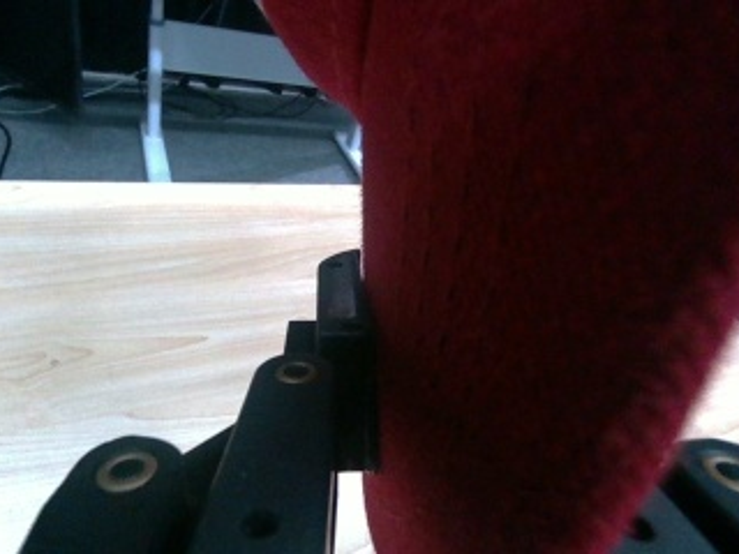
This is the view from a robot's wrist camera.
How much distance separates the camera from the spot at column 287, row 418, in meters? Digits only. 0.07
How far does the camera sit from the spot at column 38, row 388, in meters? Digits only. 0.27
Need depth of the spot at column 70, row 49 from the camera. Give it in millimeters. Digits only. 1291
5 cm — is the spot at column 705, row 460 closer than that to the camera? No
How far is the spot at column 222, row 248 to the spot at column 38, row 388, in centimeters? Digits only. 18
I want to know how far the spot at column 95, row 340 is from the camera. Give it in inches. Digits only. 12
